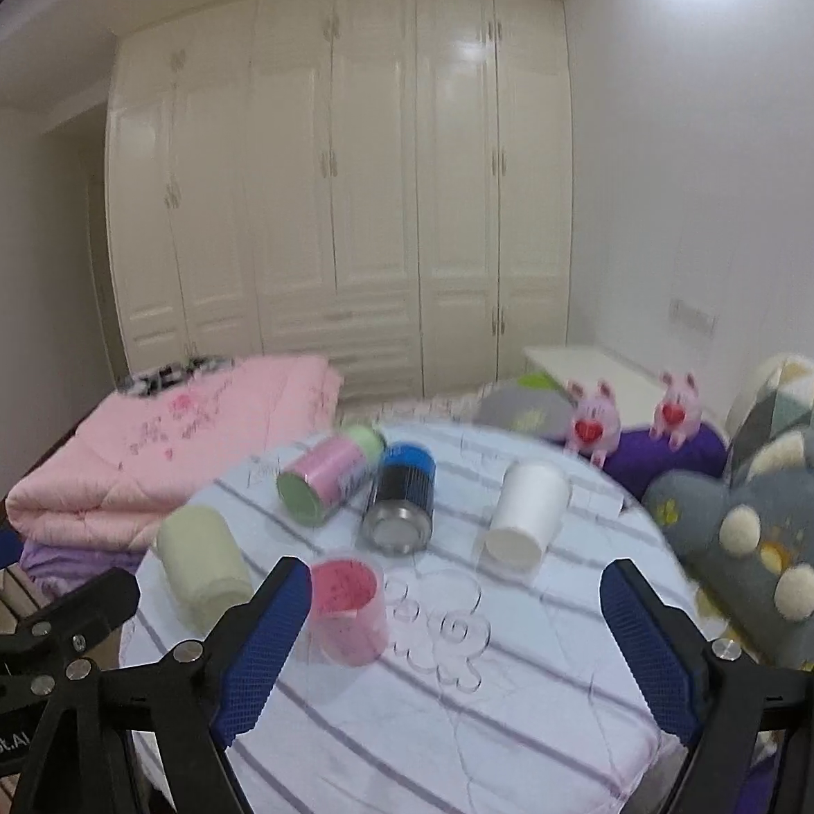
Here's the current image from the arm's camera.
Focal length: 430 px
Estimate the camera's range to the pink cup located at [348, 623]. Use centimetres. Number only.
25.6
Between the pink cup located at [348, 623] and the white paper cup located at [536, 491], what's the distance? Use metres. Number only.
0.208
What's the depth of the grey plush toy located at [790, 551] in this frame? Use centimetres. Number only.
55.5
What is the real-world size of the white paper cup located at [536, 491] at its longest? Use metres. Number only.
0.104
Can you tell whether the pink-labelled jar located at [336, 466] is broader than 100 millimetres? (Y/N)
N
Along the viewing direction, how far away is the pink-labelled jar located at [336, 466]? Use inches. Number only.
17.4
